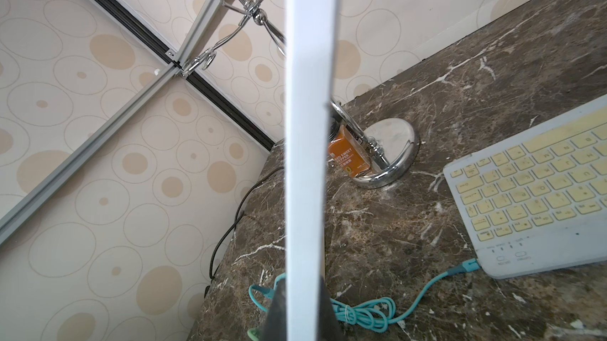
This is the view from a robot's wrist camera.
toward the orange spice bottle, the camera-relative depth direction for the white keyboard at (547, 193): farther
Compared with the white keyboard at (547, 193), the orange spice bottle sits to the left in the photo.
